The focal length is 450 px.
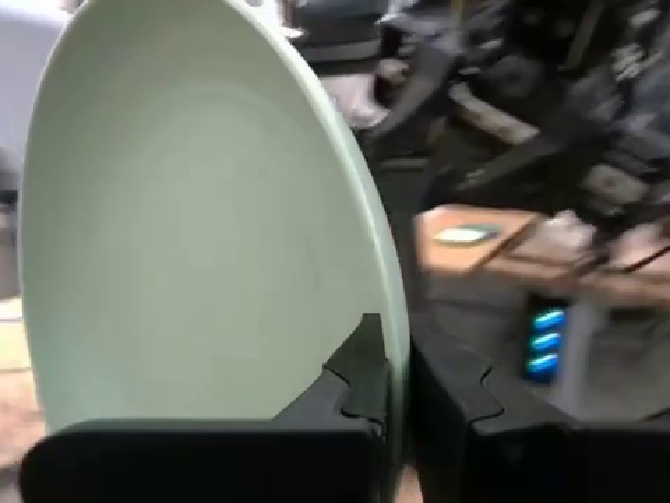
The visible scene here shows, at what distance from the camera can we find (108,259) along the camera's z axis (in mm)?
181

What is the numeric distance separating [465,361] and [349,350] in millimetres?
20

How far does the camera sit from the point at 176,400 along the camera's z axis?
6.56 inches

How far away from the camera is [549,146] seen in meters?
0.236

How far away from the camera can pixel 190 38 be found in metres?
0.135

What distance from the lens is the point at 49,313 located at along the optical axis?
7.32 inches

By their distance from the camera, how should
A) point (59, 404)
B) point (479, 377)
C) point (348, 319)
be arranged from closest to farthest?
point (479, 377), point (348, 319), point (59, 404)

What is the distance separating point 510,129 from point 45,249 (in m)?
0.232

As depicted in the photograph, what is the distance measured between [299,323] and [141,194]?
8.3cm

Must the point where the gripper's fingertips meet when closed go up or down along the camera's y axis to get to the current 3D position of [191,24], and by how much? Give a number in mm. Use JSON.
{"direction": "up", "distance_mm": 86}

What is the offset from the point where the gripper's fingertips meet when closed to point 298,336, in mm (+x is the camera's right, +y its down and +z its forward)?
(-25, 5, 25)

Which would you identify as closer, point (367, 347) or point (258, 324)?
point (367, 347)

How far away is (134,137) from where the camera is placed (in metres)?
0.165

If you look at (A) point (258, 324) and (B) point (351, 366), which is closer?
(B) point (351, 366)

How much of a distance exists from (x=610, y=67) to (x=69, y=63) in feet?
0.796

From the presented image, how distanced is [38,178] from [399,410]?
16.9 cm

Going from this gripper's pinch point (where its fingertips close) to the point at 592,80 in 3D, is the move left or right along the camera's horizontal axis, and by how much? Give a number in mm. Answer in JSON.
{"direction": "right", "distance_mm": 119}

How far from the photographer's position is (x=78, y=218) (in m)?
0.181

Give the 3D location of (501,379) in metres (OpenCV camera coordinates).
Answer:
(0.026, 0.020, 0.069)

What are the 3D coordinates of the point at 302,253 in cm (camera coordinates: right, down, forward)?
(-0.9, 0.1, 12.9)

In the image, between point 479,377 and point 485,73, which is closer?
point 479,377

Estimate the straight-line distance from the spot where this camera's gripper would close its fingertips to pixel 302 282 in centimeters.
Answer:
3.3

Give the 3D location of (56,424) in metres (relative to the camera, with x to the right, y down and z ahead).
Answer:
(-0.109, 0.068, 0.179)

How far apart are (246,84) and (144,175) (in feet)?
0.202

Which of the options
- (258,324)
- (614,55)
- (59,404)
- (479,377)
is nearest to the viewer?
(479,377)

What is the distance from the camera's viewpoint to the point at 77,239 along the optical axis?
0.183 meters

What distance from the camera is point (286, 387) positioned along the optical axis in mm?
138
